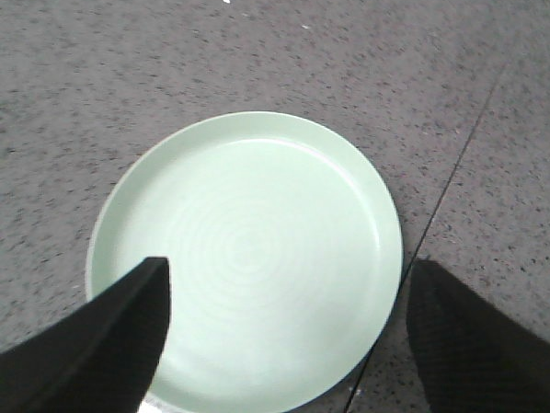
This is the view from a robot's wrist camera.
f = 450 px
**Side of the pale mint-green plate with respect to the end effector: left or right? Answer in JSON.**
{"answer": "left"}

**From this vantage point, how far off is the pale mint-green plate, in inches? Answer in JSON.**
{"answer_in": 11.9}

